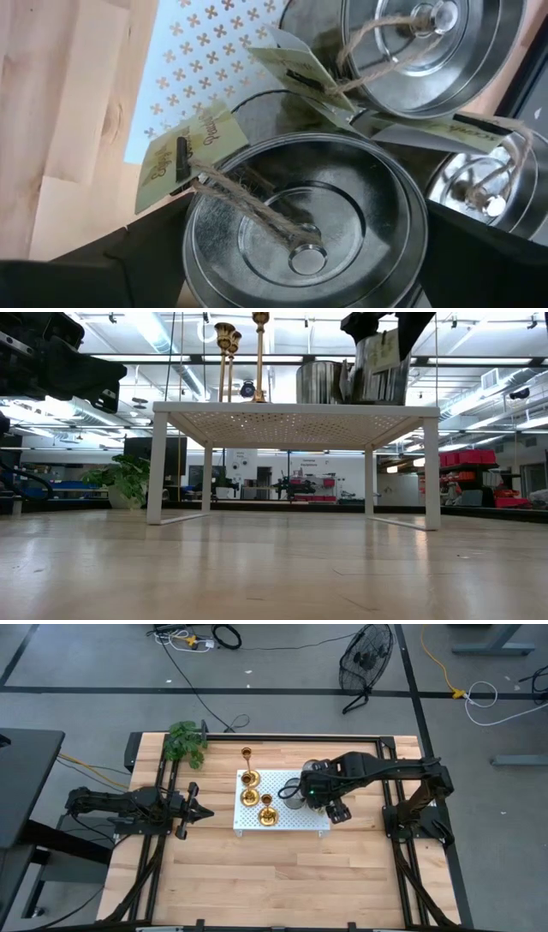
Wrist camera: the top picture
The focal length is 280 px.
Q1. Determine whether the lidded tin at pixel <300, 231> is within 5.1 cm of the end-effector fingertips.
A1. yes

